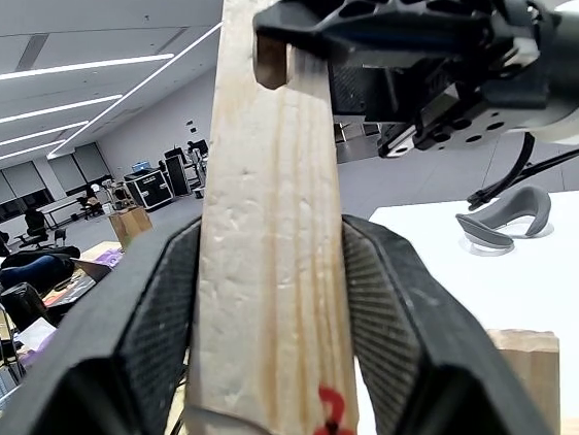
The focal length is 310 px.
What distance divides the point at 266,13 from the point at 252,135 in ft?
0.15

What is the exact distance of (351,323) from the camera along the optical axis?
0.08 m

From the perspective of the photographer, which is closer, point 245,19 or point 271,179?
point 271,179

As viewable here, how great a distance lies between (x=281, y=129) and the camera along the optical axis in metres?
0.09

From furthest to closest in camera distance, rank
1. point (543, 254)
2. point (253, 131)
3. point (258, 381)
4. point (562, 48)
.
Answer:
point (543, 254)
point (562, 48)
point (253, 131)
point (258, 381)

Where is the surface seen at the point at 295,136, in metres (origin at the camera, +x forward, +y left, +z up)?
(0.091, -0.002, 0.024)

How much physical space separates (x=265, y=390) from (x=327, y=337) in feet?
0.06

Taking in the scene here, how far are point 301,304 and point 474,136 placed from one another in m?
0.15

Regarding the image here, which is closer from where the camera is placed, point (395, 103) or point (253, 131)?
point (253, 131)

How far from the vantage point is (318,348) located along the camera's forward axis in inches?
2.81

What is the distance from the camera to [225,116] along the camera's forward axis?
0.09 meters

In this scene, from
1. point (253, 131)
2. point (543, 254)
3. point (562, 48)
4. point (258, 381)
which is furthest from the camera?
point (543, 254)

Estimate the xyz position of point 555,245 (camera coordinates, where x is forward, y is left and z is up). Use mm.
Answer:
(652, -529, -57)

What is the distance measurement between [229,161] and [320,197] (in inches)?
1.10

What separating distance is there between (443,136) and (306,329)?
0.14 metres

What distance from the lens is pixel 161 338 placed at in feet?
0.20

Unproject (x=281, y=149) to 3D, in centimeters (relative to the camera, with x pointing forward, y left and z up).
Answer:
(8.9, 0.2, 1.9)

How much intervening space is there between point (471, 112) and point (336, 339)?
0.14 metres

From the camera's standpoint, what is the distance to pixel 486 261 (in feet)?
2.21

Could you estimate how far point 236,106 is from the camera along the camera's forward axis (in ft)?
0.31

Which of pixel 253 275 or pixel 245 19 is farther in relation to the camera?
pixel 245 19

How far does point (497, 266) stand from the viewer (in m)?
0.65

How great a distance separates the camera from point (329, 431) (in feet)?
0.22
